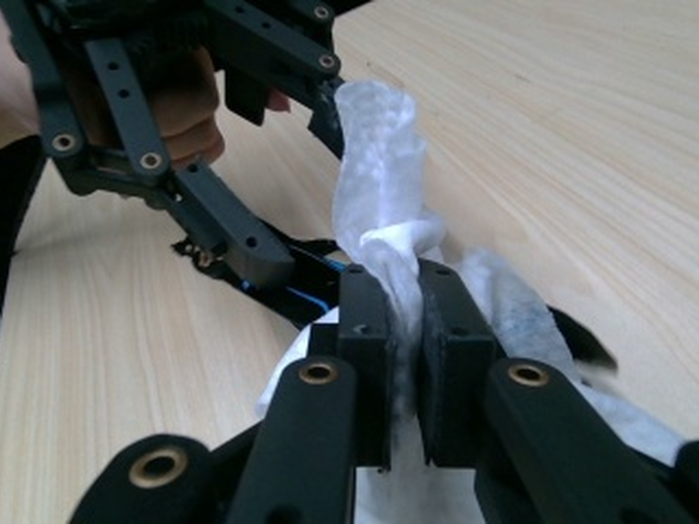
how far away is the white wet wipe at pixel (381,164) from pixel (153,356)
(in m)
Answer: 0.165m
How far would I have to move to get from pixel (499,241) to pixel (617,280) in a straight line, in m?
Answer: 0.050m
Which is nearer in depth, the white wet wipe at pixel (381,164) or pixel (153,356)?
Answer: The white wet wipe at pixel (381,164)
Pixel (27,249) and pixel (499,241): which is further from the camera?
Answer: Pixel (27,249)
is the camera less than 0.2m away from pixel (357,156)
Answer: Yes
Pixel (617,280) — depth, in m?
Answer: 0.184m
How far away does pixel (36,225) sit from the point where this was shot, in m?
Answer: 0.333m
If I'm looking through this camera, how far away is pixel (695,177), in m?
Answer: 0.208m
